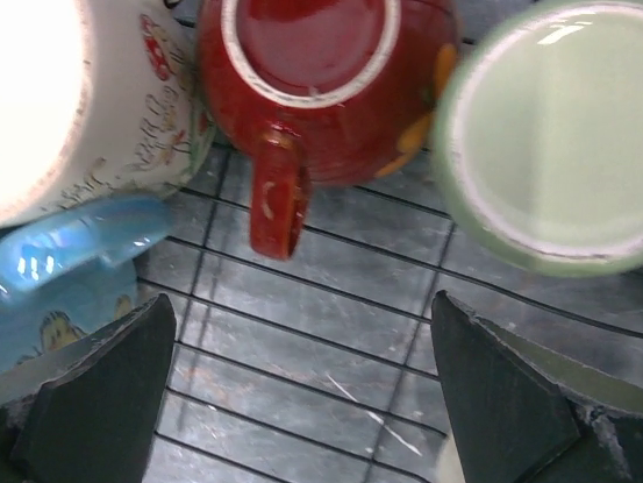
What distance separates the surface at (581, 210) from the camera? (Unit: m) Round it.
0.14 m
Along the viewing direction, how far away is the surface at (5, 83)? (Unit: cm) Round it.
14 cm
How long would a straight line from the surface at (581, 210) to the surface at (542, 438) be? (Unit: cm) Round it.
9 cm
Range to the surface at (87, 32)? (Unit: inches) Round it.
5 in
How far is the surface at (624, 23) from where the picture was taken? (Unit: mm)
136 mm
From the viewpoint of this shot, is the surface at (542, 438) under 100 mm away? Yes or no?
Yes
